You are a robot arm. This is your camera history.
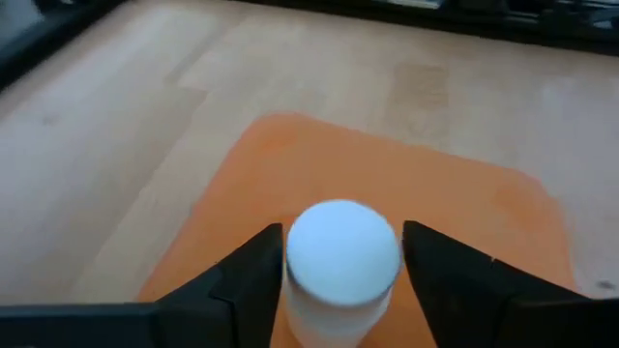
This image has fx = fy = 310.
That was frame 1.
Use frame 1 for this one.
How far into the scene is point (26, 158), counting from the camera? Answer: ~21.1 cm.
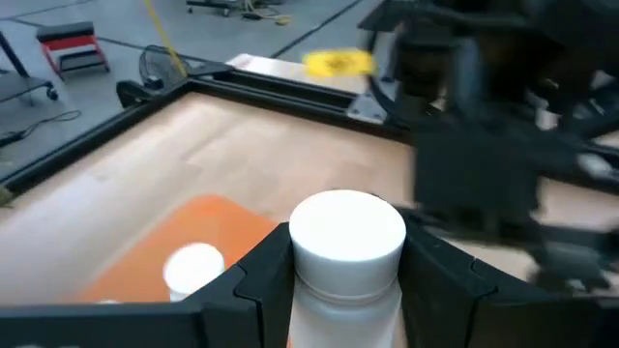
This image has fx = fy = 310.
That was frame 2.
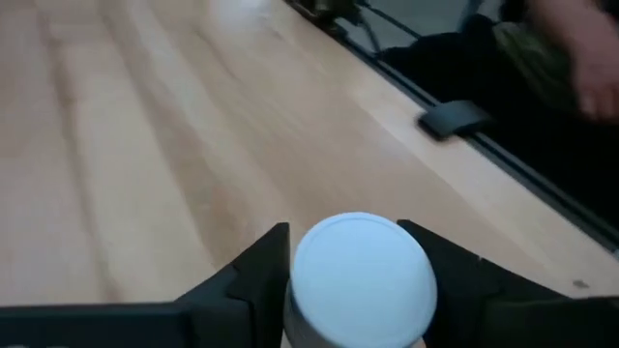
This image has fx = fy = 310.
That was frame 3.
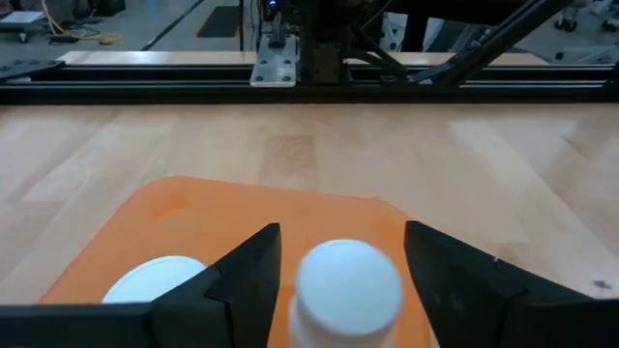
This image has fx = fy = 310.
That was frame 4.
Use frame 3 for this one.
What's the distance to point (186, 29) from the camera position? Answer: ~31.2 cm.
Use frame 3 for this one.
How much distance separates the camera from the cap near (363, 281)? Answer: ~7.2 cm.
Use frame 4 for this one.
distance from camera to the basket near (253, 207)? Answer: ~23.0 cm.
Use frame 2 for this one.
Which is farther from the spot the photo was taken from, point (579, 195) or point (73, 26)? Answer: Point (73, 26).
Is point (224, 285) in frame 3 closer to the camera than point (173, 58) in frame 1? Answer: Yep.
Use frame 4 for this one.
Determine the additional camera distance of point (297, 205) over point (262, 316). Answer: ~15.3 cm.
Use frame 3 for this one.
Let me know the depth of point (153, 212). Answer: ~17.2 cm.
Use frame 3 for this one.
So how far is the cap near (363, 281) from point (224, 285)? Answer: ~3.1 cm.
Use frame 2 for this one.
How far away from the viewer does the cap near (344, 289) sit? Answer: ~8.6 cm.
